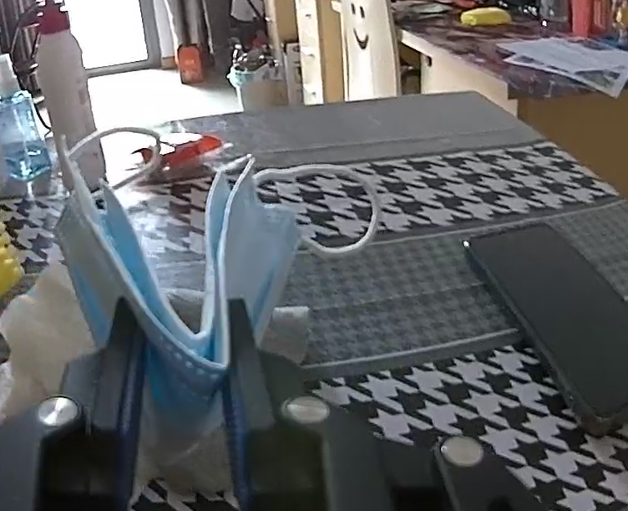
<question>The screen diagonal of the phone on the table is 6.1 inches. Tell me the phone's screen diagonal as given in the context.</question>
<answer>The phone's screen diagonal is given as 6.1 inches.</answer>
<question>How far from the camera would you say the surface at column 477, row 225 is? (Unit: cm)</question>
<answer>It's roughly 37.6 cm from the lens.</answer>
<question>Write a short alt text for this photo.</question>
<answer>A gripper holds an item with white ear loops above a patterned tabletop in a cluttered room.</answer>
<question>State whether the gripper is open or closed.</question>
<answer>The gripper is partly open, with its jaws apart around the thing between them.</answer>
<question>Depth of the houndstooth table @ column 471, row 130 from the viewer? (Unit: cm)</question>
<answer>It's 52.9 cm away.</answer>
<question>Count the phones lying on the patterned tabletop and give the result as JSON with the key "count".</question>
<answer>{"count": 1}</answer>
